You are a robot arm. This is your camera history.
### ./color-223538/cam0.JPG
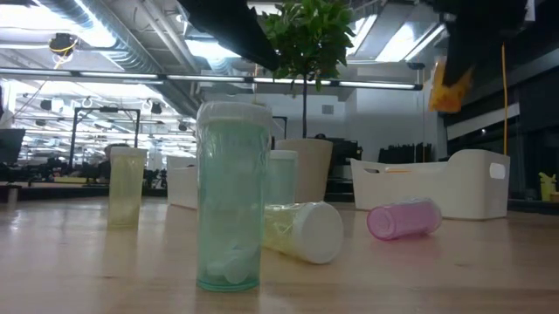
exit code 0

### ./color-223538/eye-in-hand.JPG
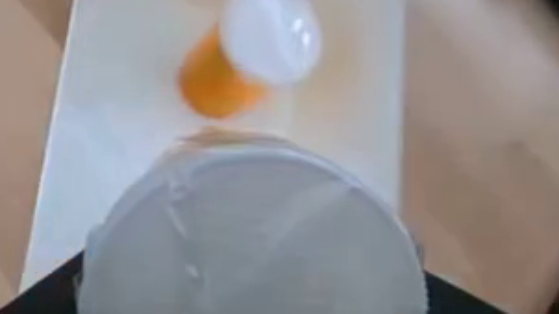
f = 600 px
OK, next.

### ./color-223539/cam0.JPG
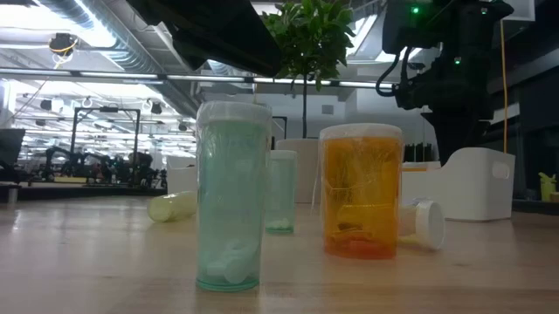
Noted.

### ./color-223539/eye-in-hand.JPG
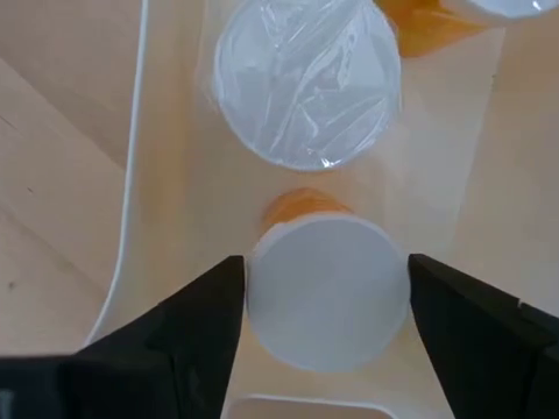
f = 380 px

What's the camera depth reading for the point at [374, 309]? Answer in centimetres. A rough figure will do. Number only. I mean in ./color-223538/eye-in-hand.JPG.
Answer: 8
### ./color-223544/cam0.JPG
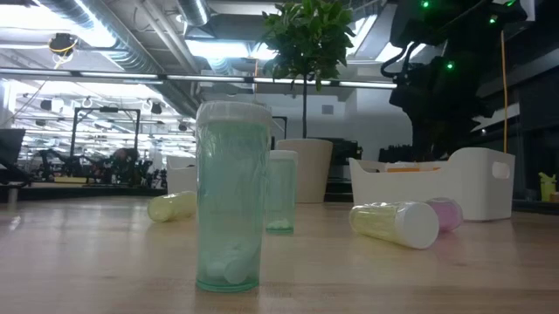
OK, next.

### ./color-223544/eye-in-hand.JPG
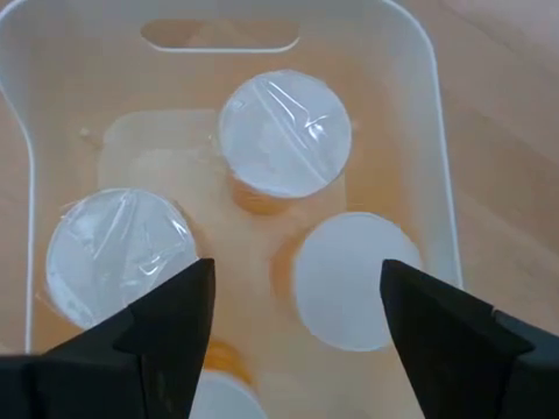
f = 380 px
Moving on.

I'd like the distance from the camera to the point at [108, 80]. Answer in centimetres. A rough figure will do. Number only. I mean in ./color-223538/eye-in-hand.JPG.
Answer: 29
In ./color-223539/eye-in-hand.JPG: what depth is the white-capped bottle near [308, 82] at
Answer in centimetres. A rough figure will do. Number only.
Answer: 9
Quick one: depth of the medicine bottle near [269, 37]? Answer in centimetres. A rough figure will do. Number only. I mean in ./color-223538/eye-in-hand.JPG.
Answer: 25
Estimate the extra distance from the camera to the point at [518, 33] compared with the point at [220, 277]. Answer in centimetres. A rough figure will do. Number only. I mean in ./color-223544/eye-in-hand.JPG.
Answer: 5
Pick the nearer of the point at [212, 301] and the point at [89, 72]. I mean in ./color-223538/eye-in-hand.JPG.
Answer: point at [212, 301]
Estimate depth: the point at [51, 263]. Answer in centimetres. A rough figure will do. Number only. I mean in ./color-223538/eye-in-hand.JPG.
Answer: 26
